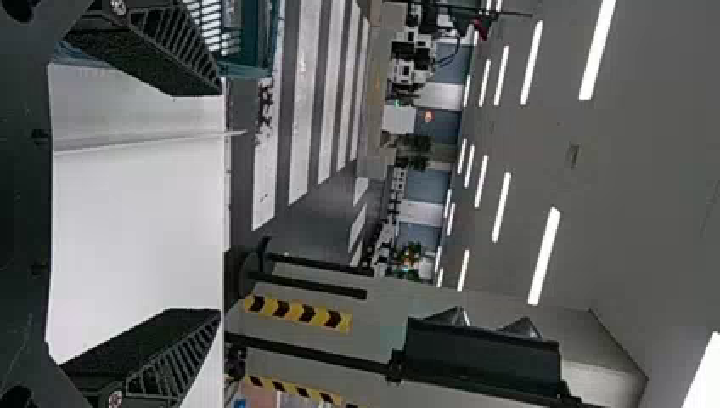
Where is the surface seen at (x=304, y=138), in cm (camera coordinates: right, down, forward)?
(-53.6, -61.7, 356.9)

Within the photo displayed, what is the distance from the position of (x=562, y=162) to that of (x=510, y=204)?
191.0 centimetres

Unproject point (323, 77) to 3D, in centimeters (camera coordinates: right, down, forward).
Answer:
(-38.5, -131.2, 386.2)

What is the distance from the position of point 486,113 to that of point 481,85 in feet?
6.30

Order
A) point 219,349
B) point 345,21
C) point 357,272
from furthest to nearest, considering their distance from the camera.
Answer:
point 345,21 → point 357,272 → point 219,349

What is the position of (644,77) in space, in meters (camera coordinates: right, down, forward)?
(2.166, -0.953, 2.781)

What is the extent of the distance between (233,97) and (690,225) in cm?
275.3

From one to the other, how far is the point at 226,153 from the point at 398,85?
27.397 feet

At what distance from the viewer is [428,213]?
51.077 feet

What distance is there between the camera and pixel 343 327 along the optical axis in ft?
8.42

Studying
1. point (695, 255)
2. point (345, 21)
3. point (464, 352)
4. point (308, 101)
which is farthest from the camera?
point (345, 21)

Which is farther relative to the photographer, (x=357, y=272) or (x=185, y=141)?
(x=357, y=272)

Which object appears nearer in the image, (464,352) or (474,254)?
(464,352)

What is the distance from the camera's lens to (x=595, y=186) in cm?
329.2

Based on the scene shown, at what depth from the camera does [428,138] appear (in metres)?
14.88

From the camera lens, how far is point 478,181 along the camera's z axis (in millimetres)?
8938

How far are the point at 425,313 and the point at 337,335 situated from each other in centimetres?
67.9

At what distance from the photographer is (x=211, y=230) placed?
67.2 centimetres

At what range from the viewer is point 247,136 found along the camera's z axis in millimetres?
2392

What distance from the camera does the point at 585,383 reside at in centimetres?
231.8

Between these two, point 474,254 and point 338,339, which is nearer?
point 338,339

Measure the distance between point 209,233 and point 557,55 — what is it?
5.40 meters

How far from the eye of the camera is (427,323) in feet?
5.85
